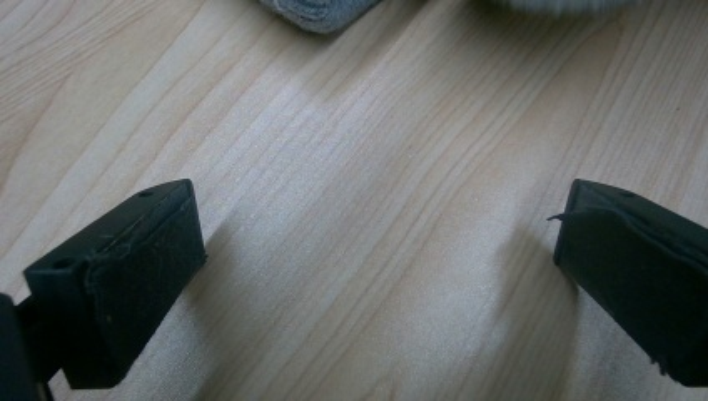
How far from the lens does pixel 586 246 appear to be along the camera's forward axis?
0.077 m

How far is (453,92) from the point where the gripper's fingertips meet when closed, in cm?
4.3

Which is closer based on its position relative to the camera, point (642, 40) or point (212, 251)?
point (212, 251)

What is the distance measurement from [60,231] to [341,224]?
76mm

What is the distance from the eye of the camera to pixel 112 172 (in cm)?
10.4

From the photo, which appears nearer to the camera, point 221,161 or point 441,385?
point 441,385

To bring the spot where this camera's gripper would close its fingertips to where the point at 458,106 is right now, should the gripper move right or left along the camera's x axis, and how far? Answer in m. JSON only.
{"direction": "right", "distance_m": 0.023}

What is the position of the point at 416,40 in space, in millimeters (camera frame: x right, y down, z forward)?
(21, -55, 124)

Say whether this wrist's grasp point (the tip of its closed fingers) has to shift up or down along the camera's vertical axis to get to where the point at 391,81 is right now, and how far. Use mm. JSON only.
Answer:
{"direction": "up", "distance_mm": 41}

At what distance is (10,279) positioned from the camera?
0.305 ft

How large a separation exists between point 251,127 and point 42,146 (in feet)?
0.205

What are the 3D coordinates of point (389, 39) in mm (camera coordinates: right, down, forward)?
(12, -55, 124)

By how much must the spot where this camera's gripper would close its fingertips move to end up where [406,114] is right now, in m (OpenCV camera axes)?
(0.006, -0.029, 0.001)

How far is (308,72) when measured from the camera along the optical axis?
0.118 metres

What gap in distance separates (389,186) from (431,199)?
0.012 meters

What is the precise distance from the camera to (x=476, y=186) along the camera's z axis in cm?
10.3

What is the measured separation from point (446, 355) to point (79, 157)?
116 mm

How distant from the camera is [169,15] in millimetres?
128

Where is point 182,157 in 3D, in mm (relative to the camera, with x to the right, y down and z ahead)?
(-50, -13, 106)

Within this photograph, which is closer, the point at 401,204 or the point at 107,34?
the point at 401,204

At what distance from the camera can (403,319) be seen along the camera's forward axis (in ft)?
0.294

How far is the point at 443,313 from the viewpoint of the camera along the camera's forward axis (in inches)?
3.55

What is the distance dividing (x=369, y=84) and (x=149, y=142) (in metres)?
0.070

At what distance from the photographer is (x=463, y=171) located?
0.105 m
